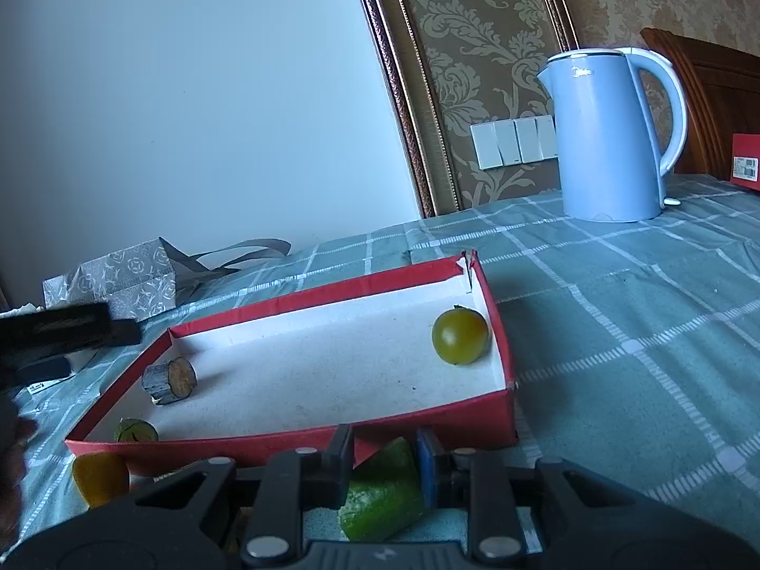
So how far away from us is the light blue kettle in this picture?
Answer:
0.404 meters
Not the length, the width: how wide is the green tomato at 461,333?
Answer:
0.035 meters
Looking at this photo, what's the depth of the green tomato at 461,333?
Answer:
0.234 meters
